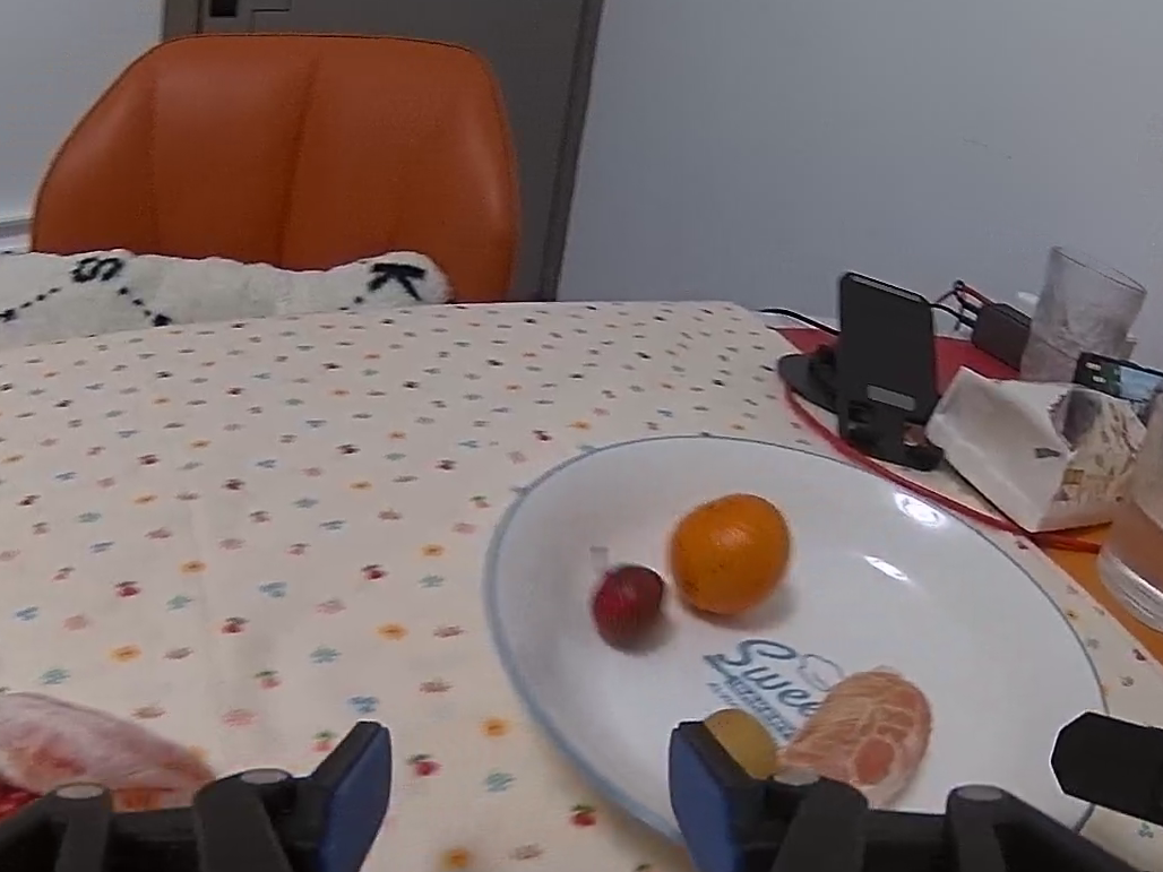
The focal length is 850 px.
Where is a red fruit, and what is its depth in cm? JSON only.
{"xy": [630, 604], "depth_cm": 26.1}
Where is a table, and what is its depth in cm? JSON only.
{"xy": [88, 488], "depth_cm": 31.1}
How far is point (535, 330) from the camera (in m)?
0.500
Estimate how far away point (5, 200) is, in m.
1.290
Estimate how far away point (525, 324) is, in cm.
50.7
